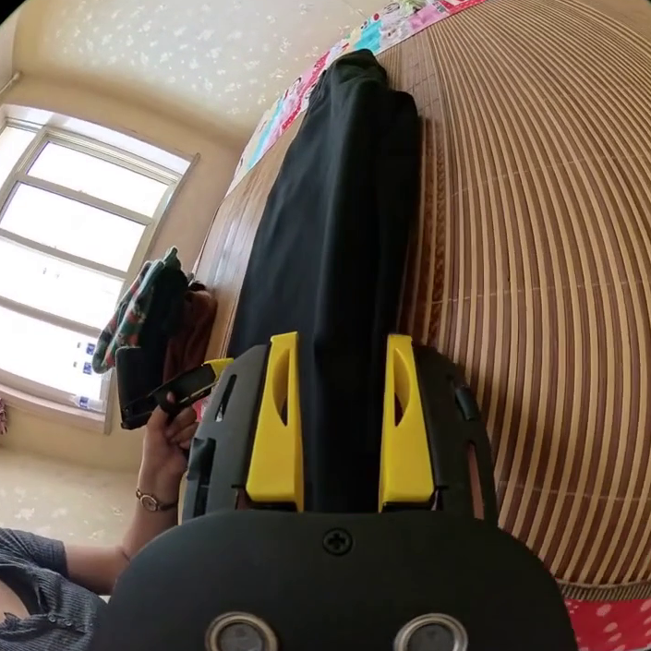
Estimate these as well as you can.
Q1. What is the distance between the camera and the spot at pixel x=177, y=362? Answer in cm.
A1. Around 59.1 cm

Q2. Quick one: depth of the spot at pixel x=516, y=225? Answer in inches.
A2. Around 5.6 in

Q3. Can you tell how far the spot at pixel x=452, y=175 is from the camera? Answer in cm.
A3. Around 19.4 cm

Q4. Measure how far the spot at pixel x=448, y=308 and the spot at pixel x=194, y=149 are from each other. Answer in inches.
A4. Around 87.0 in

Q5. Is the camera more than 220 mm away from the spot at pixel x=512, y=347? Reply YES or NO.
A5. NO

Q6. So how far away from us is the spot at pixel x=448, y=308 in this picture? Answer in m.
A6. Around 0.168 m

